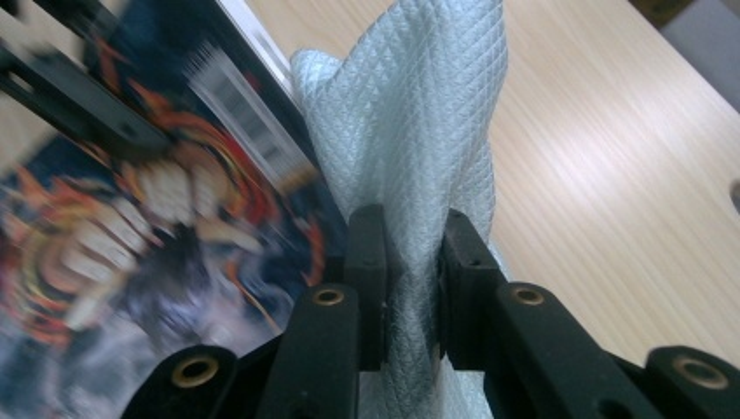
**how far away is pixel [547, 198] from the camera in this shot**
About 25.5 cm from the camera.

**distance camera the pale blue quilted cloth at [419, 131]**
The pale blue quilted cloth at [419, 131] sits about 8.1 cm away.

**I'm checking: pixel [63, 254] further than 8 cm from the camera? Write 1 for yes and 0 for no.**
1

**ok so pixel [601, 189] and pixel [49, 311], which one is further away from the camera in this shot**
Pixel [601, 189] is the farther one.

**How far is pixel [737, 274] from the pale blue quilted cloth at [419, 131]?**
They're about 32.1 cm apart.

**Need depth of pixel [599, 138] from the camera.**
Estimated at 29.2 cm.

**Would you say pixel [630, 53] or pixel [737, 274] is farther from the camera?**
I'd go with pixel [630, 53].

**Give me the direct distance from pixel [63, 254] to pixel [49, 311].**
approx 2.3 cm

